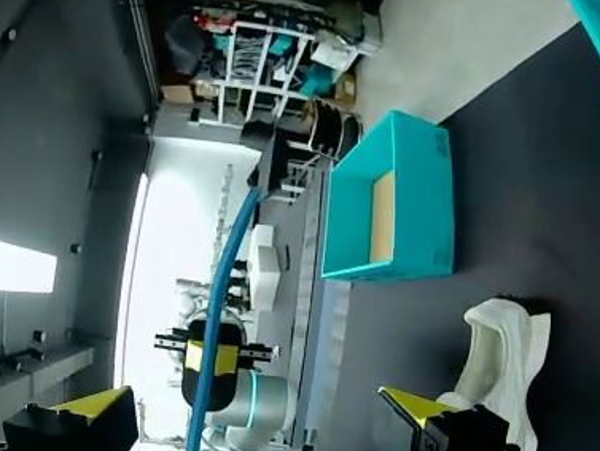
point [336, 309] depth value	110.1cm
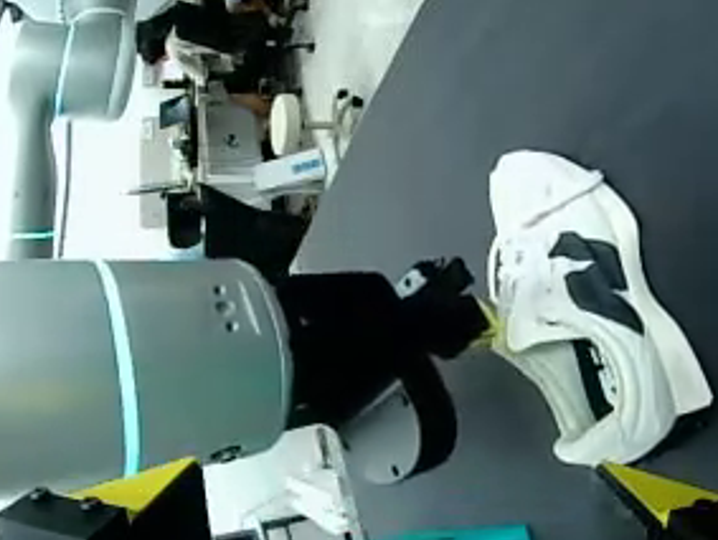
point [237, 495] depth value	303.8cm
